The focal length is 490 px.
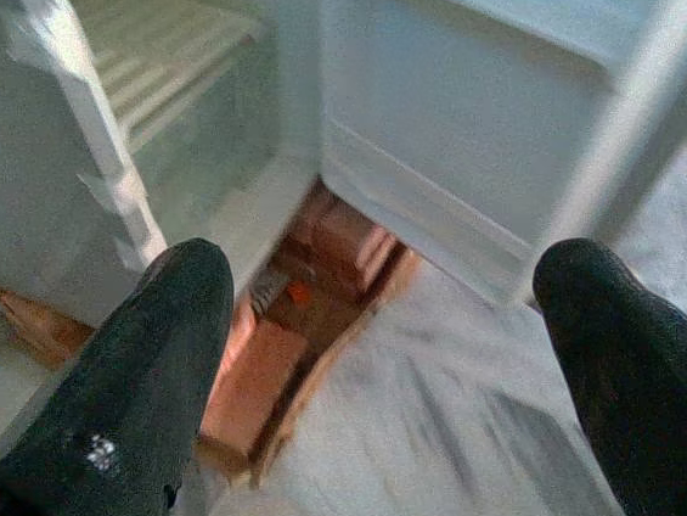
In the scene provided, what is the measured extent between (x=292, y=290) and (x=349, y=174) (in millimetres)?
286

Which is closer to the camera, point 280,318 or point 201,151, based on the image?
point 201,151

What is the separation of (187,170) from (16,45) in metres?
0.35

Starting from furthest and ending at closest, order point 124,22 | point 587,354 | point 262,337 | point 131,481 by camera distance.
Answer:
point 262,337, point 124,22, point 587,354, point 131,481

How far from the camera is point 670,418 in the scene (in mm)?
65

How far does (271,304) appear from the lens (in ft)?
3.03

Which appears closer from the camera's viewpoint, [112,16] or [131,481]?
[131,481]

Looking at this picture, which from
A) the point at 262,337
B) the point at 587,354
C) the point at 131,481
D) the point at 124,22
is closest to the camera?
the point at 131,481

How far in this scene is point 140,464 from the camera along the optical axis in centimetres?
6.3

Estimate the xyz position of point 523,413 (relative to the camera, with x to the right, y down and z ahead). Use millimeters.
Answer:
(312, 269, 854)

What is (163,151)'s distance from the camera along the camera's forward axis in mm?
592

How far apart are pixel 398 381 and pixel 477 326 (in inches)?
7.73

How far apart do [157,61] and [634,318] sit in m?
0.64

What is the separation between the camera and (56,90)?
31.6 cm

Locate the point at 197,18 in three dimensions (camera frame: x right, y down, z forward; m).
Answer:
(-0.198, -0.324, 0.666)

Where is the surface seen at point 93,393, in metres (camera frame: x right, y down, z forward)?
(-0.031, 0.017, 0.062)

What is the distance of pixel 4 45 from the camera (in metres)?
0.30

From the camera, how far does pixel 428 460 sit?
802mm

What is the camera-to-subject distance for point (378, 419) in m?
0.84

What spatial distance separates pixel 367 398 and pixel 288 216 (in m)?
0.34

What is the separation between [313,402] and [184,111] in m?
0.51

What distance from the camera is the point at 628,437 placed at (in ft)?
0.24
